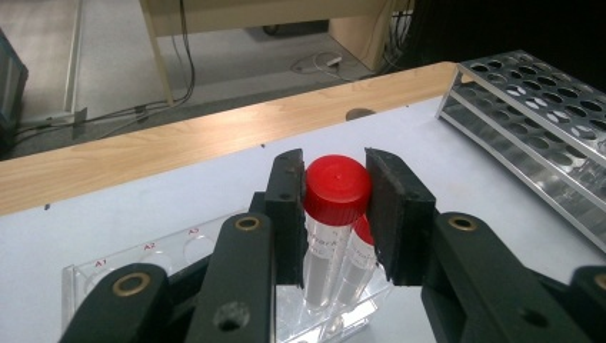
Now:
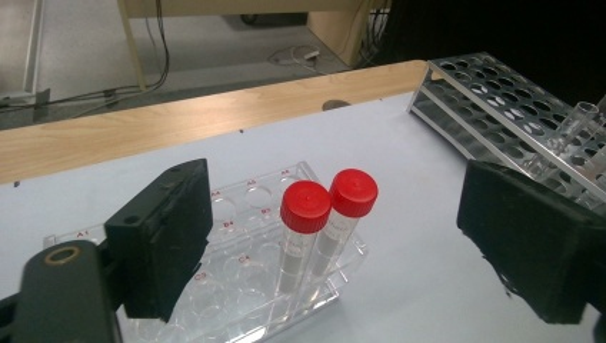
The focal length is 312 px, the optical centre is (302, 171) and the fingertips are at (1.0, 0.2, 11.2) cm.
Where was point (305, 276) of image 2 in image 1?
[331, 301]
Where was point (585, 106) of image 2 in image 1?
out of view
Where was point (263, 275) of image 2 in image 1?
[287, 306]
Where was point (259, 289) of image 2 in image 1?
[284, 319]
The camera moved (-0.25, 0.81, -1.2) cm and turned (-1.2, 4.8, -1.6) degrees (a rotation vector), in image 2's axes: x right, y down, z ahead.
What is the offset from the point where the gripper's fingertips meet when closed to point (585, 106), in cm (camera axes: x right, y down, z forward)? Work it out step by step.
Same point in image 1: out of view, so can't triangulate
Depth ≈ 25.3 cm
Right of the camera ≈ 23.2 cm
Down from the camera ≈ -5.4 cm
Offset = (right, down, depth) − fingertips = (23.2, -5.4, 25.3) − (1.0, 0.2, 11.2) = (22.2, -5.6, 14.1) cm
Is that point where the fingertips would close? no
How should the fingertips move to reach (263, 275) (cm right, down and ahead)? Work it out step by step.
Same point in image 1: (287, 306)
Lens distortion: small
Corrected for the turn = (287, 306) rotated by (1.2, -4.8, 1.6) degrees = (257, 299)
Shift in y = 299 − 275 = 24 px
Pixels from centre = 299 − 171 = 128 px
Depth = (focal length × move down − pixels from centre × move ahead) ÷ shift = (312 × 0.81 − 128 × (-1.2)) ÷ 24 = (252.72 − (-153.6)) ÷ 24 = 406.32 ÷ 24 = 16.9 cm
Right of the camera = (x − centre x) × depth ÷ focal length = (263 − 302) × 16.9 ÷ 312 = -2.1 cm
Down from the camera = (y − centre y) × depth ÷ focal length = (275 − 171) × 16.9 ÷ 312 = 5.6 cm
Offset = (right, down, depth) − fingertips = (-2.1, 5.6, 16.9) − (1.0, 0.2, 11.2) = (-3.1, 5.4, 5.7) cm
Is that point where the fingertips would close? no
